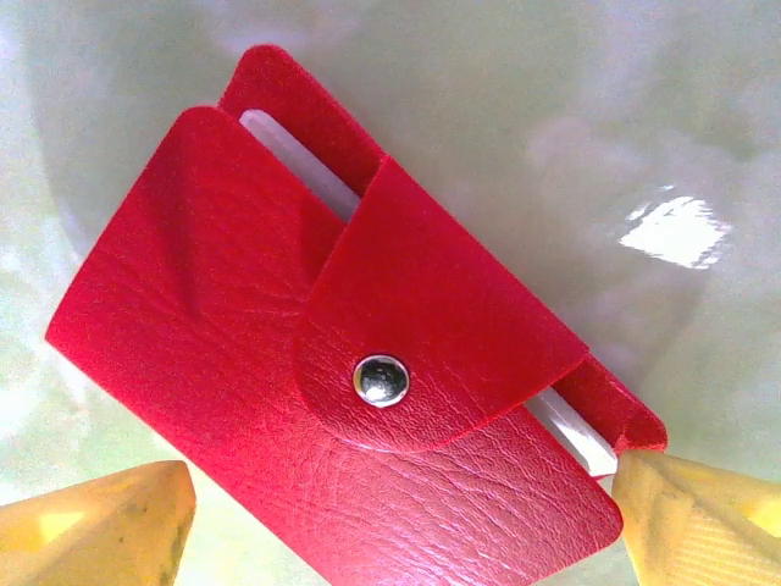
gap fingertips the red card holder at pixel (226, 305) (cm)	4.7
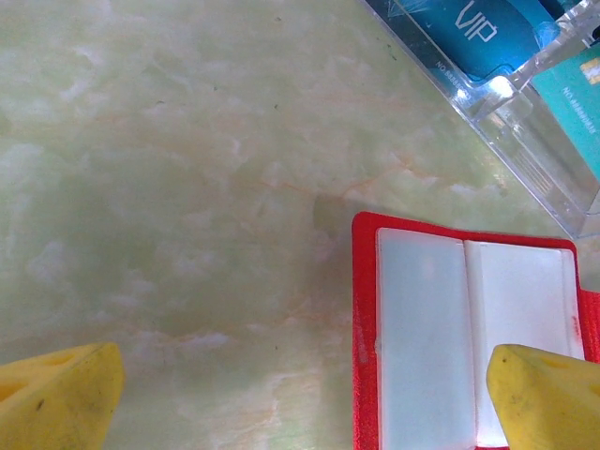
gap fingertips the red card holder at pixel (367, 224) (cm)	8.7
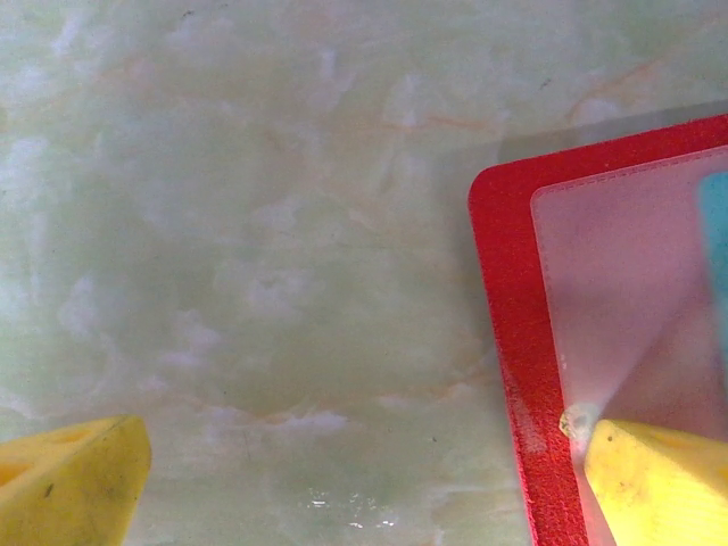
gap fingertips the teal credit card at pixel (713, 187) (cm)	8.2
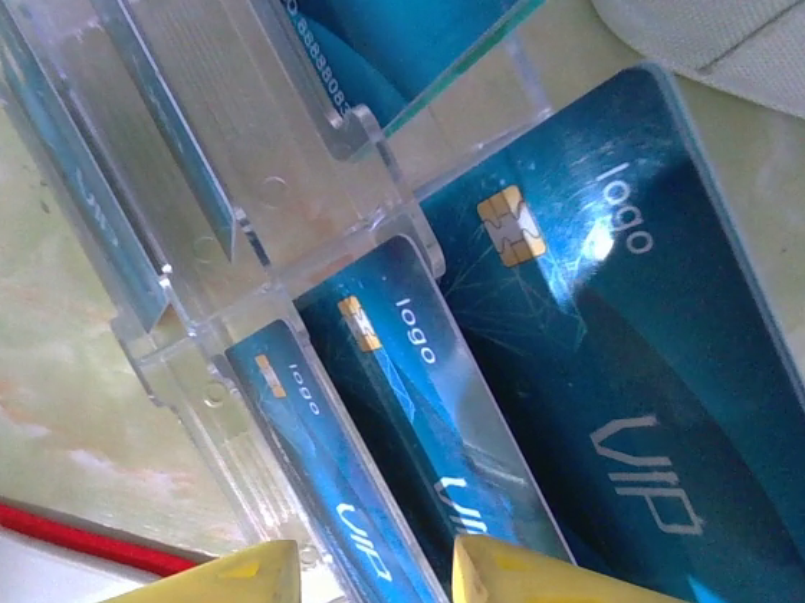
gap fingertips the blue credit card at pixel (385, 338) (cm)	3.8
